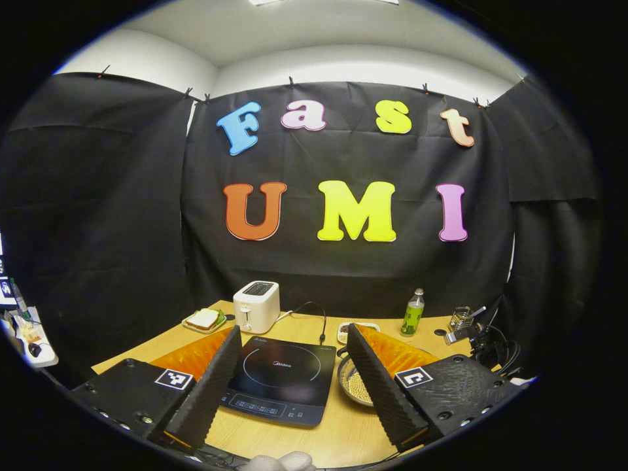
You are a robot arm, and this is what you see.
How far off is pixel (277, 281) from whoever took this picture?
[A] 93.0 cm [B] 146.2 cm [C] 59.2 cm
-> A
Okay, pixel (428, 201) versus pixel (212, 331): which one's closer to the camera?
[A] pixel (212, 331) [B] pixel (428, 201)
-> A
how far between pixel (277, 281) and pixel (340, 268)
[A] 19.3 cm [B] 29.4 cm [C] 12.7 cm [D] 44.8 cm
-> B
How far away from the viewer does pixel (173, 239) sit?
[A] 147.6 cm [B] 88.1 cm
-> B
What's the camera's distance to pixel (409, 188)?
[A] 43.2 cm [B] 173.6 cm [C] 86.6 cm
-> C
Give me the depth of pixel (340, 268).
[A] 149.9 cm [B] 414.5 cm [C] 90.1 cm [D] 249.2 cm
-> C
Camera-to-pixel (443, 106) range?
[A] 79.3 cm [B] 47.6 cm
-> A
